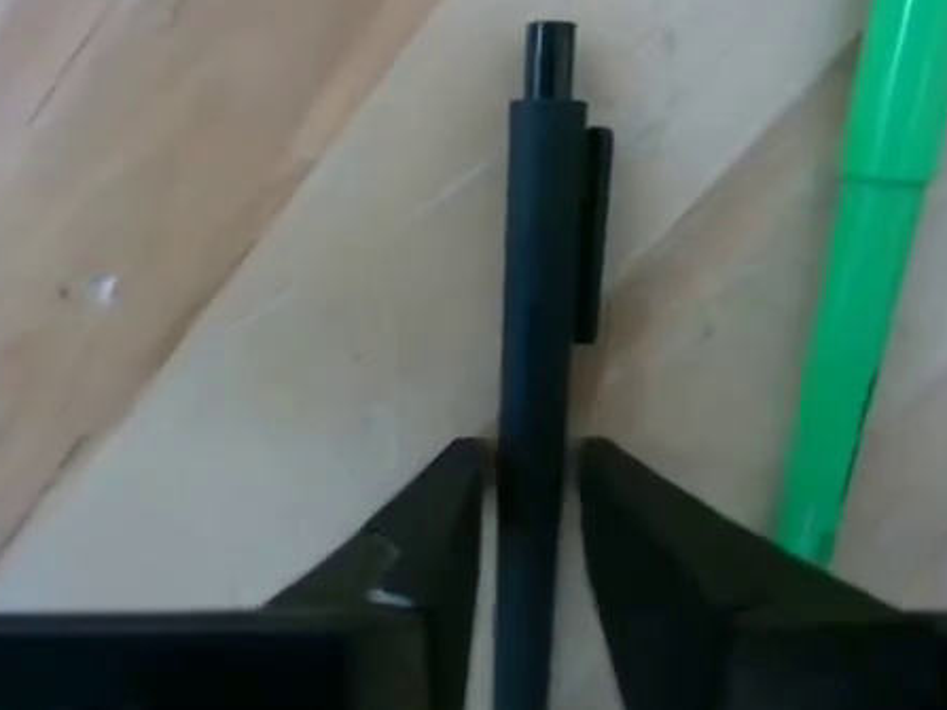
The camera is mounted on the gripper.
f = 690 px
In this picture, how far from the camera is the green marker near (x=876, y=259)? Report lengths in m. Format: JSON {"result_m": 0.087}
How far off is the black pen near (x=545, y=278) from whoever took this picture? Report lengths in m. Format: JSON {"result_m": 0.088}
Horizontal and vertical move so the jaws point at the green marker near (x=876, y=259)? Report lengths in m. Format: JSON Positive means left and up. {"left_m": -0.042, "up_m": 0.036}
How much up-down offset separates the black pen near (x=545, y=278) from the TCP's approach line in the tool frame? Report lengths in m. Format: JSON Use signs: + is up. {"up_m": 0.034}
